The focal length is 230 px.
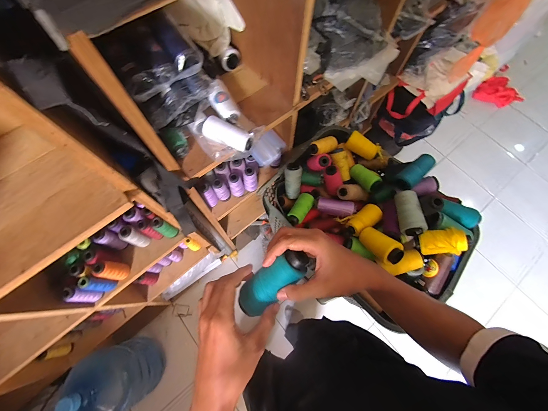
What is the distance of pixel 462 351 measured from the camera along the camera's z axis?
31.6 cm

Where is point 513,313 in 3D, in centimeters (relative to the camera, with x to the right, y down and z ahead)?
(146.0, 66.1, 141.6)

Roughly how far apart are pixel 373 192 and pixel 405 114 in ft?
2.11

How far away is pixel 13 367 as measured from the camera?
24.49 inches

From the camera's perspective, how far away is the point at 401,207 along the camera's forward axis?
595 mm

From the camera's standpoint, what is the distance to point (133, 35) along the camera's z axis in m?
0.39

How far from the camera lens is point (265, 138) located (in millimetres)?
728

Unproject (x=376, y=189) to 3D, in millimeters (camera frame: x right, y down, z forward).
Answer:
(319, -49, 725)

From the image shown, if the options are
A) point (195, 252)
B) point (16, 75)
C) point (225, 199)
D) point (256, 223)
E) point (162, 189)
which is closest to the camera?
point (16, 75)

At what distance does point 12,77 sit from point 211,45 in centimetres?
45.1

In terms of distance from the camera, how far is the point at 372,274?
0.921 feet

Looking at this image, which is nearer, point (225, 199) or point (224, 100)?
point (224, 100)

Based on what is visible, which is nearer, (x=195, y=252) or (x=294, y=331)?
(x=195, y=252)

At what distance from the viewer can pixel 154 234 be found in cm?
70.3

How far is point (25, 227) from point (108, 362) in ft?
2.56

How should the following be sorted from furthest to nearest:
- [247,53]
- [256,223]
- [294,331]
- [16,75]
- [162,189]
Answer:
[256,223], [294,331], [247,53], [162,189], [16,75]

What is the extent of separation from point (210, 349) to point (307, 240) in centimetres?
15.9

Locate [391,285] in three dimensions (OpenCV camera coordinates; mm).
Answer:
(150, 102, 297)

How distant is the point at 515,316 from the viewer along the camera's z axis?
141.7 cm

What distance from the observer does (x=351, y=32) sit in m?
0.59

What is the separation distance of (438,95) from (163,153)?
4.055ft

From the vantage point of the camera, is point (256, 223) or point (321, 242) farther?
point (256, 223)

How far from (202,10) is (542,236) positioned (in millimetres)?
2135
